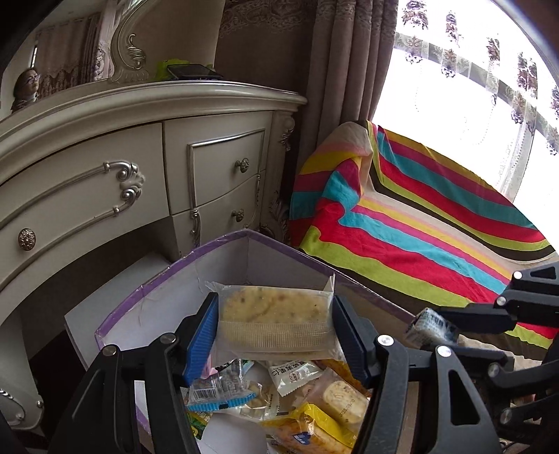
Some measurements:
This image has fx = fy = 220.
depth of the surface at (235,193)
Approx. 41.3 cm

depth of the surface at (138,147)
Approx. 21.5 cm

depth of the surface at (336,197)
Approx. 34.4 cm

depth of the surface at (141,213)
Approx. 26.6 cm

depth of the surface at (231,272)
Approx. 31.1 cm

depth of the surface at (312,165)
Approx. 42.7 cm

